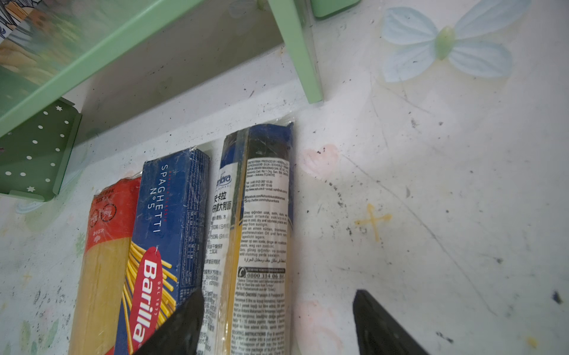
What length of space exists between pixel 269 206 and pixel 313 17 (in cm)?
21.5

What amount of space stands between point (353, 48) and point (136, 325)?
1.027 ft

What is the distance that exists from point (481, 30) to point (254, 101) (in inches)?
8.02

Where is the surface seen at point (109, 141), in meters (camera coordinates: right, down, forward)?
(-0.292, -0.072, 0.340)

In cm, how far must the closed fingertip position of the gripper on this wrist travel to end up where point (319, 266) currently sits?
6.9

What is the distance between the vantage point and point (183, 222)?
0.186 meters

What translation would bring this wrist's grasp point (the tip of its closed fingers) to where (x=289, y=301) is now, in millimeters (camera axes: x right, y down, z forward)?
(6, 29, 51)

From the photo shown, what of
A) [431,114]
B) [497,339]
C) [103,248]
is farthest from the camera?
[103,248]

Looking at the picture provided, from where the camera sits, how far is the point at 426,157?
0.483ft

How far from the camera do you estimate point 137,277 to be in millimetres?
186

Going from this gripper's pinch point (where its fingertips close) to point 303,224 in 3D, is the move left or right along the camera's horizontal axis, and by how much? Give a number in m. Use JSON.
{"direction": "right", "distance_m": 0.020}

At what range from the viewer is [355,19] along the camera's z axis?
20.6cm

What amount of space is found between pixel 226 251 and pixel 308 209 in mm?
74

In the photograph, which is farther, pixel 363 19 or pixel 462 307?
pixel 363 19

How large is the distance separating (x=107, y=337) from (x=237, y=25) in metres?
0.378

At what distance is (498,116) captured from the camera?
137mm

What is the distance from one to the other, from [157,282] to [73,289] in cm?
20.1

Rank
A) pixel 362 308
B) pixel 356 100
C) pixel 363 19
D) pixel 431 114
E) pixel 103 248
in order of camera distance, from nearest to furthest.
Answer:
pixel 362 308
pixel 431 114
pixel 356 100
pixel 363 19
pixel 103 248

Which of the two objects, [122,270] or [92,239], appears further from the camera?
[92,239]

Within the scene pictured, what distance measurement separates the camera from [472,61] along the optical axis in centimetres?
15.2

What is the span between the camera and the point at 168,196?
0.657 ft

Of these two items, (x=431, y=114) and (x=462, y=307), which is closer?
(x=462, y=307)

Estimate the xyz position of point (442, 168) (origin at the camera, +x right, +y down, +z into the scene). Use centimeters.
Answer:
(11.6, -1.2, 14.1)

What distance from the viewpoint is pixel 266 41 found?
252 millimetres

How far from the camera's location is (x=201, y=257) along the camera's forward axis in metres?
0.194

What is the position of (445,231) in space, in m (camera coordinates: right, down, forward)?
(0.110, 0.028, 0.131)

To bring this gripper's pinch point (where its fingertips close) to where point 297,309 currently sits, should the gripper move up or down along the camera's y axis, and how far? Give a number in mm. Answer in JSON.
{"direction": "down", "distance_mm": 39}
